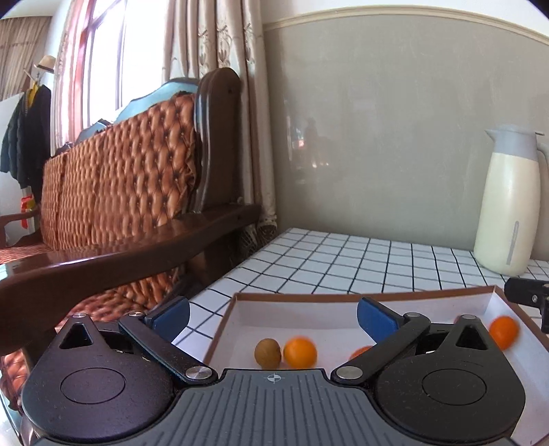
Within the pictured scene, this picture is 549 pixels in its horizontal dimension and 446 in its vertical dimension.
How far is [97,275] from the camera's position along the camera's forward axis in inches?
10.24

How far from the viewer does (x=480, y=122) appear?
37.9 centimetres

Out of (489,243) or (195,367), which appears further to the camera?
(489,243)

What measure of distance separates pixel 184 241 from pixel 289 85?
0.45 meters

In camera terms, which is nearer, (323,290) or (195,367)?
(195,367)

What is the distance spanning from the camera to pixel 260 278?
398 millimetres

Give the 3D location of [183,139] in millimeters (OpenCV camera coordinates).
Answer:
(-199, -214, 511)

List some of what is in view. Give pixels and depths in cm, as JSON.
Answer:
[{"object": "kiwi", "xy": [267, 352], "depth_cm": 21.4}, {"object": "tray", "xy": [219, 329], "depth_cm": 22.2}, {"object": "orange", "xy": [300, 351], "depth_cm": 19.3}]

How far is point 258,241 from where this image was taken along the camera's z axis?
2.202 ft

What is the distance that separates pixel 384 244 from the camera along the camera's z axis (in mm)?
504

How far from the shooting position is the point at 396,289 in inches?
13.49

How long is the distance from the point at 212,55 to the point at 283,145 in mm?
320

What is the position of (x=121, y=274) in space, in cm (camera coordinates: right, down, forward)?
(-20.2, 5.0, 29.6)

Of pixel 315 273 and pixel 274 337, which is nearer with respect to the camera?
pixel 274 337

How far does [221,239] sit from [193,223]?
10.0 cm

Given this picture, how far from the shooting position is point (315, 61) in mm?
509

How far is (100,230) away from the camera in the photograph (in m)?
0.69

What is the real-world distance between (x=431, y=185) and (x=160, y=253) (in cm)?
54.6
